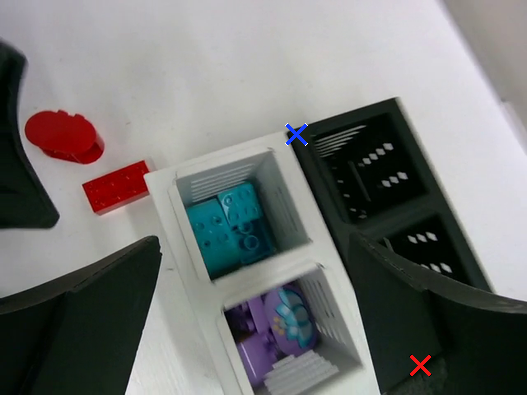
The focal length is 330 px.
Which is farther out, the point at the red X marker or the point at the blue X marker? The point at the blue X marker
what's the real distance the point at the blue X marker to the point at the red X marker 19.4 cm
